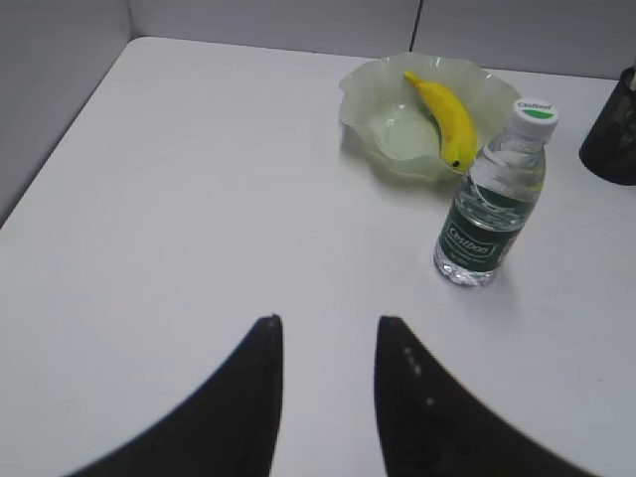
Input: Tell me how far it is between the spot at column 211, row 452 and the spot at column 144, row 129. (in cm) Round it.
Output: Around 54 centimetres.
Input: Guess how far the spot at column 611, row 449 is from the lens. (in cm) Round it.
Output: Around 35 centimetres.
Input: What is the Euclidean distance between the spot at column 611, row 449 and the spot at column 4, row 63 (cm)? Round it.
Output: Around 58 centimetres.
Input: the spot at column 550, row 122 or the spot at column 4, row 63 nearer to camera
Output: The spot at column 550, row 122.
